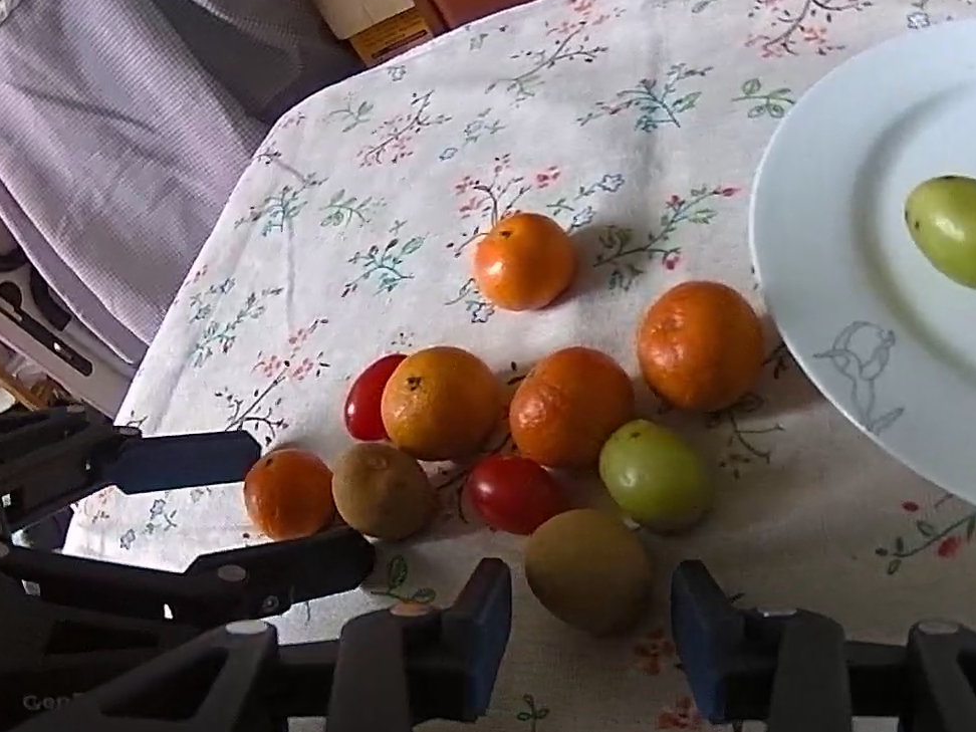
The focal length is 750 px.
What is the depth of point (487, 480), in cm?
19.3
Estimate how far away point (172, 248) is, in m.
0.576
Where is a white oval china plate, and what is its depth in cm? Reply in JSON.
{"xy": [927, 371], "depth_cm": 16.5}
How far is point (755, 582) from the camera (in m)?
0.164
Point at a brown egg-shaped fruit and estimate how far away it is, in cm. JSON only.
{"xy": [587, 568], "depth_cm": 16.0}
